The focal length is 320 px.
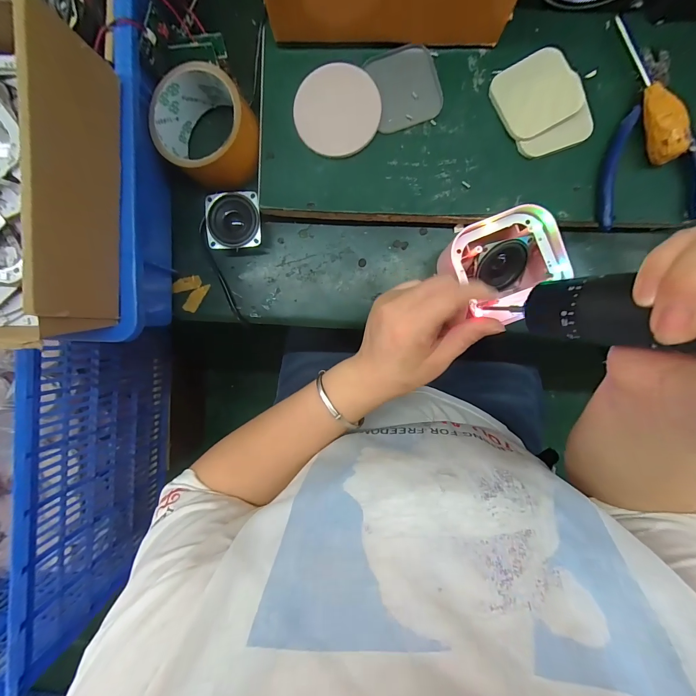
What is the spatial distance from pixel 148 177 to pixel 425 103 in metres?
0.26

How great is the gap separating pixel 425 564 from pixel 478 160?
1.084 feet

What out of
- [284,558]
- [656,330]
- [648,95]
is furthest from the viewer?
[648,95]

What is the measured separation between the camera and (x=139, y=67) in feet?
0.86

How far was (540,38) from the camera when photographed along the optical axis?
28.5cm

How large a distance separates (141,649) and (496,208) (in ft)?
1.34

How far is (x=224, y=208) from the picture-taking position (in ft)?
1.02

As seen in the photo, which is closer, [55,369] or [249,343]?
[55,369]

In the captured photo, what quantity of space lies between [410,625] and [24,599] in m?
0.69

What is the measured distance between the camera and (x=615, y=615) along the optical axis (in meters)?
0.17

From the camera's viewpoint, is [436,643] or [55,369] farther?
[55,369]

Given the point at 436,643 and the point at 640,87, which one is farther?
the point at 640,87

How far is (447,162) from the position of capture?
0.970 feet

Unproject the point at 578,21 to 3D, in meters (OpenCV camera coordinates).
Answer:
(0.202, -0.286, 0.281)

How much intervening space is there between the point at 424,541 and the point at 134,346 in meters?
0.76

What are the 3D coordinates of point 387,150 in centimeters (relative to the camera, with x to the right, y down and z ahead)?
(3.7, -18.2, 29.6)

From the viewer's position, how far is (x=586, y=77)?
287 mm

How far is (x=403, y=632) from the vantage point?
0.577 ft

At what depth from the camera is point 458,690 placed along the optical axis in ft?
0.49

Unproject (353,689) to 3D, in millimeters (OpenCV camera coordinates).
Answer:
(3, 167, 156)

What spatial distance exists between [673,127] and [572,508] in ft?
1.03

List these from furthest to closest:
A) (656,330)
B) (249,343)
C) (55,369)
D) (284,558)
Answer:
(249,343) → (55,369) → (284,558) → (656,330)

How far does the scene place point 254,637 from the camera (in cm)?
16.9
